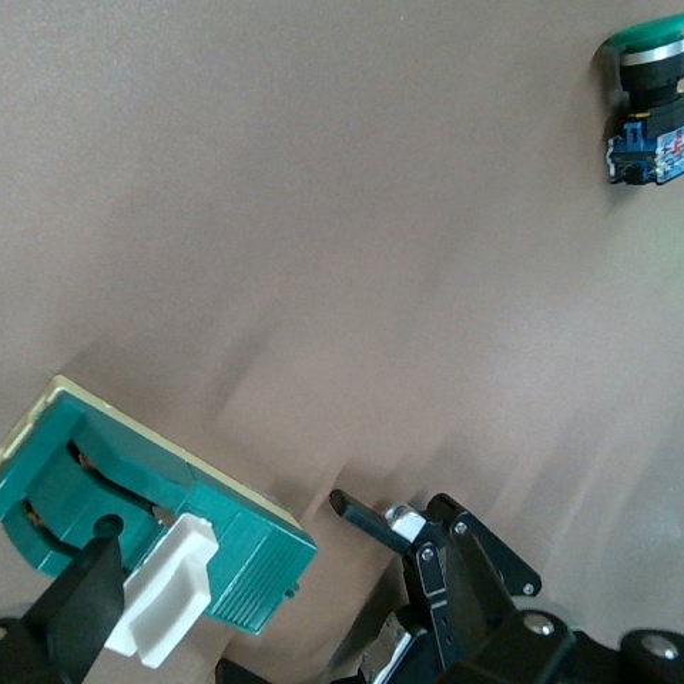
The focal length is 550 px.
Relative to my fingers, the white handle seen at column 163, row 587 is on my left.
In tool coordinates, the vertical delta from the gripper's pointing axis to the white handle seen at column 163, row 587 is 0.8 cm down.
